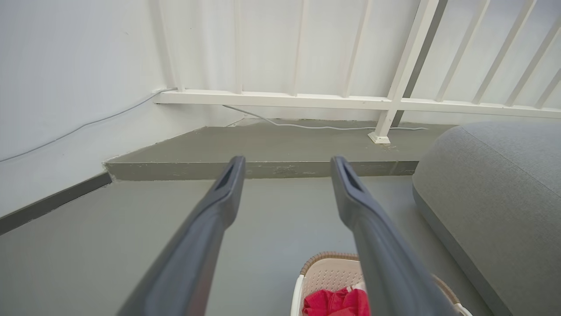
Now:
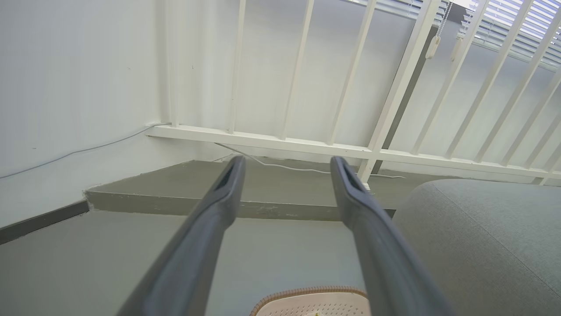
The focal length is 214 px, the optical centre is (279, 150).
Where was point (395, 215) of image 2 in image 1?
[419, 166]
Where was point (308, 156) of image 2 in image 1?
[323, 113]
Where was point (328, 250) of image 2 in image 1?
hidden
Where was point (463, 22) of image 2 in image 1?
out of view
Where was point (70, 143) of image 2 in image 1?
[80, 115]
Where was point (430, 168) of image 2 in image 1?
[455, 117]
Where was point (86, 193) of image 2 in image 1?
[105, 165]
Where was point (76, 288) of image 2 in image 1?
[109, 252]
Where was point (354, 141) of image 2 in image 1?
[372, 90]
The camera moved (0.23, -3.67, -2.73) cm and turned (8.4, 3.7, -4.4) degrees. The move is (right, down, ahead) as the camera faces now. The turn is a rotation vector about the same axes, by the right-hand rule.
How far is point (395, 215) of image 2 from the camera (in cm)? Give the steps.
Same point in image 1: (419, 166)
Lens distortion: small
Without the rotation = (419, 166) rotated by (-8.4, -3.7, 4.4) degrees = (400, 207)
Disparity in y = 207 - 215 = -8 px, too small to triangulate
Estimated depth ≈ 65.5 cm
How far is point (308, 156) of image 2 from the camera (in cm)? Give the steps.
Same point in image 1: (323, 113)
Lens distortion: small
Without the rotation = (323, 113) rotated by (-8.4, -3.7, 4.4) degrees = (310, 148)
Disparity in y = 148 - 156 = -8 px, too small to triangulate
Estimated depth ≈ 108.3 cm
